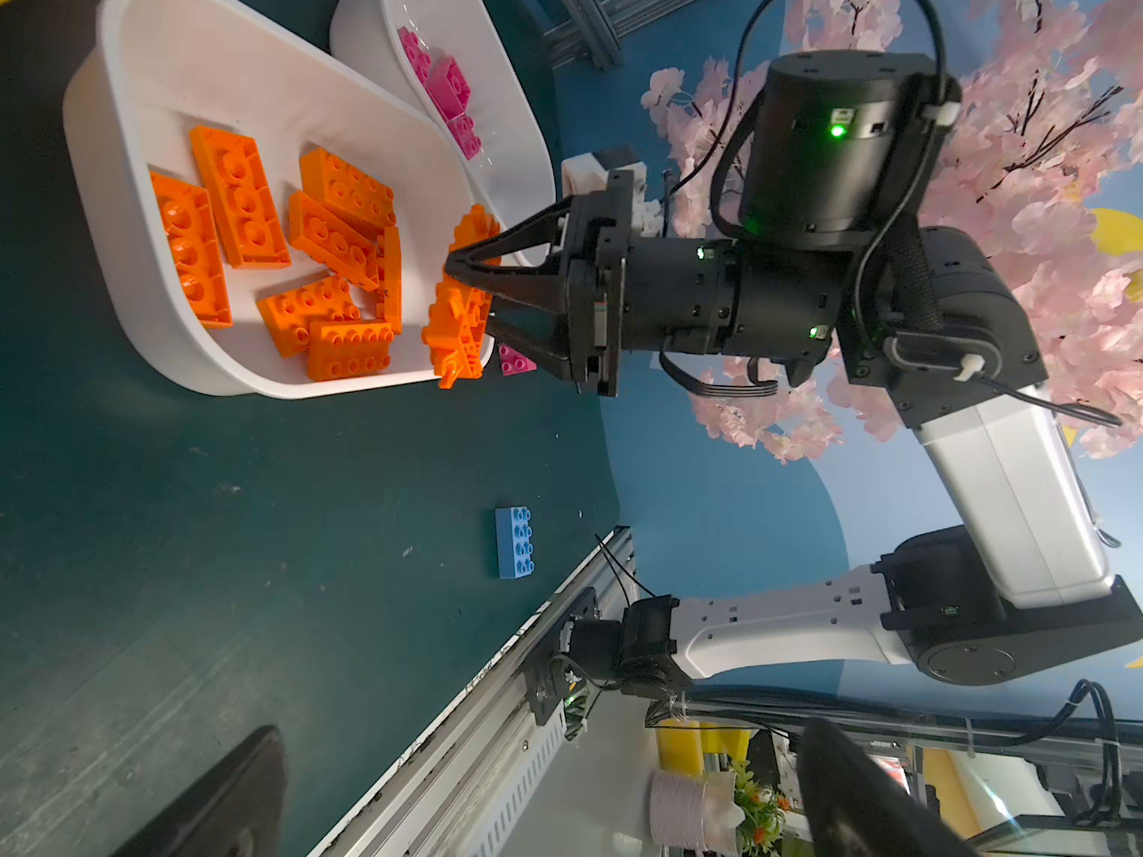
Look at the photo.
(1) Would the left-right distance between the orange lego near 229,164 and the blue brick near 514,517 start shrinking if the orange lego near 229,164 rolled toward the left of the picture?
a. no
b. yes
Solution: a.
(2) Which direction, right or left as seen by the camera, moves the blue brick near 514,517 horizontally farther from the orange lego near 229,164?
a. left
b. right
Solution: b.
(3) If rows were numbered upward starting from the bottom edge, which of the orange lego near 229,164 or the blue brick near 514,517 would be in a higher-numbered row?
a. the blue brick
b. the orange lego
Solution: b.
(4) Applying a synthetic depth-of-field filter focused right near the lens, which would lose more detail, the blue brick near 514,517 or the orange brick near 354,194?
a. the blue brick
b. the orange brick
Solution: a.
(5) Would an on-camera flash light the orange brick near 354,194 less strongly than the blue brick near 514,517?
a. no
b. yes
Solution: a.
